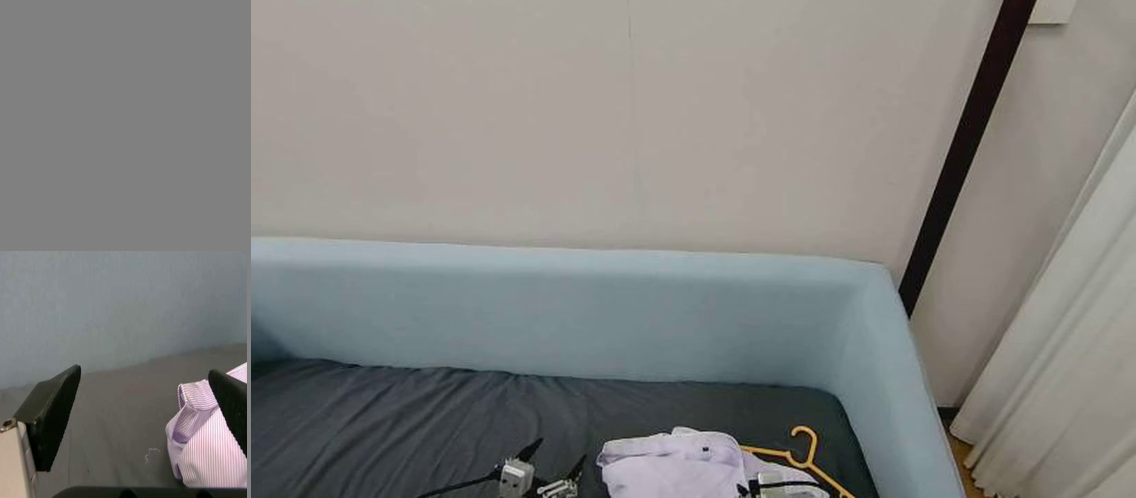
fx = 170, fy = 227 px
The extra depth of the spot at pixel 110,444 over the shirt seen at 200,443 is 10.4 cm.
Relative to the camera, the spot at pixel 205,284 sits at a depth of 54.8 cm.
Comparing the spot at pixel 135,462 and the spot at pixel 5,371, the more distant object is the spot at pixel 5,371.
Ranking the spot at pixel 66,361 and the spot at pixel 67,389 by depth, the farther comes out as the spot at pixel 66,361.
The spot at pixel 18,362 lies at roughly 49.6 cm from the camera.
